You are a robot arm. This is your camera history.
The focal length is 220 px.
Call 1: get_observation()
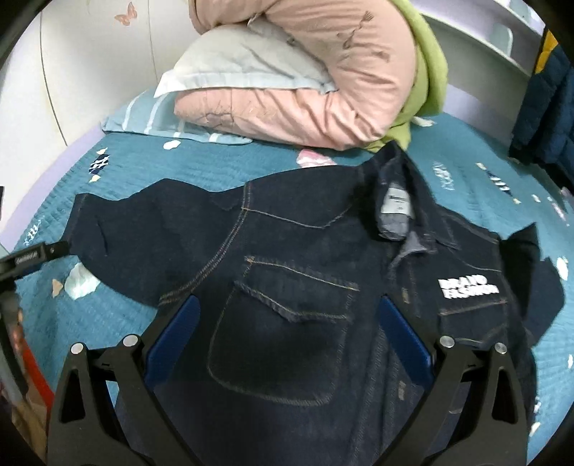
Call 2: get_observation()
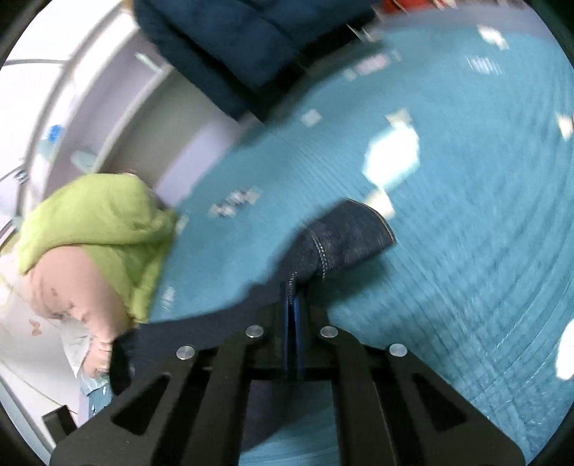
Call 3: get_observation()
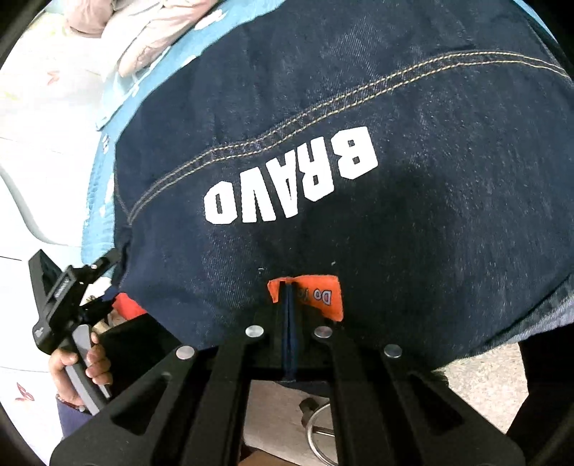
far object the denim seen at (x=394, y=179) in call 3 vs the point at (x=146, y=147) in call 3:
the point at (x=146, y=147) in call 3
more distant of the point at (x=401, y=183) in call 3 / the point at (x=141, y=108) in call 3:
the point at (x=141, y=108) in call 3
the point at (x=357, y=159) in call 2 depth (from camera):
262 mm
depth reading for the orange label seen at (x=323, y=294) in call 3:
104 mm
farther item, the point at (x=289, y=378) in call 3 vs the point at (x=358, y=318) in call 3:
the point at (x=358, y=318) in call 3
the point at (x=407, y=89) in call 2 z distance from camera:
272 mm
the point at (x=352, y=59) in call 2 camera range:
545 mm
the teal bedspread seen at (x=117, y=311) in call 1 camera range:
193 mm
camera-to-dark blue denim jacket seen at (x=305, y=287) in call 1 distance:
212 mm
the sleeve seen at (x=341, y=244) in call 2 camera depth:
132 mm
